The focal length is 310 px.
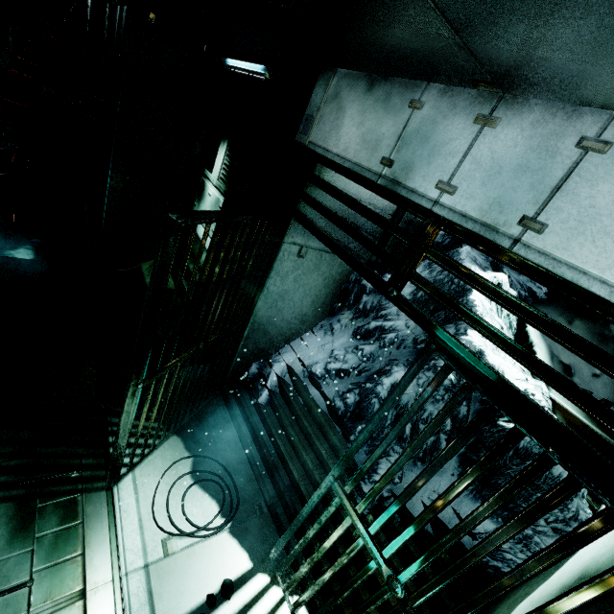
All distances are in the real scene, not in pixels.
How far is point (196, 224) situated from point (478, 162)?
5.75 feet

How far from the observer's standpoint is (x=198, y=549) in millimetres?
3035

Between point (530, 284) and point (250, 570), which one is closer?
point (250, 570)

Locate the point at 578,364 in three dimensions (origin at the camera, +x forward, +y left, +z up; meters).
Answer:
(3.98, -3.51, -0.74)

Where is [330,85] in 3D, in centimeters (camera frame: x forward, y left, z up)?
(268, -21, 193)

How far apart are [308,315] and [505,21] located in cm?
393

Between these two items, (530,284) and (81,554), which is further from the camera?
(530,284)

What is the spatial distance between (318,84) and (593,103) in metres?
2.21

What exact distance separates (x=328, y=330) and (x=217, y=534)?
2908 millimetres

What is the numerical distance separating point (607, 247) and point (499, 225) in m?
0.44

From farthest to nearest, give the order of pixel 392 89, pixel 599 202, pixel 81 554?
pixel 81 554, pixel 392 89, pixel 599 202

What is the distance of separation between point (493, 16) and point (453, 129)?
0.75m

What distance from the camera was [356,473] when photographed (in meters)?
2.37

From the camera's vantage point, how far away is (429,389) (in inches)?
76.7

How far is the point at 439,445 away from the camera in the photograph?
325 centimetres

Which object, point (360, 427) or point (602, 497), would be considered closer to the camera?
point (602, 497)

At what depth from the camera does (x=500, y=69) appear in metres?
1.40

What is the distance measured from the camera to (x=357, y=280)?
4.66 meters

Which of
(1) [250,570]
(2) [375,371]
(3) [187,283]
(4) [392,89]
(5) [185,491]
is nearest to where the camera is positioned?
(4) [392,89]

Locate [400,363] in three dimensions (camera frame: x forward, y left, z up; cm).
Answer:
(380, -116, -69)

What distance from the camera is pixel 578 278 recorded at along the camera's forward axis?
4.42 feet

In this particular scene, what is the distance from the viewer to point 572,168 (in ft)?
4.54

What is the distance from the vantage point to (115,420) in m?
3.75
